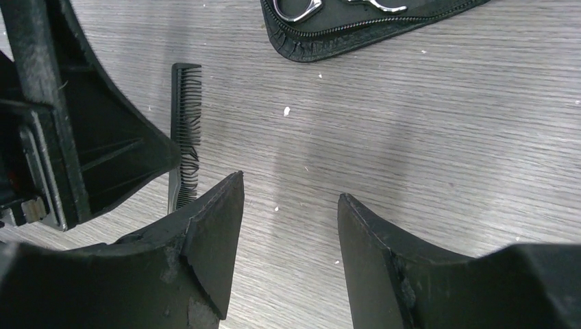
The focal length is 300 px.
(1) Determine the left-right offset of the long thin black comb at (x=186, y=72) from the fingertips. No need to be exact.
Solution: Approximately 7 cm left.
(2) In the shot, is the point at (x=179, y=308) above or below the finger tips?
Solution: The point at (x=179, y=308) appears below the finger tips in the shot.
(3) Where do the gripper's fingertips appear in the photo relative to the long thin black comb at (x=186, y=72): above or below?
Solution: The gripper's fingertips appear below the long thin black comb at (x=186, y=72) in the photo.
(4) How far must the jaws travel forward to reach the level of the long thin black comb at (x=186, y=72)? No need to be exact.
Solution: 10 cm ahead.
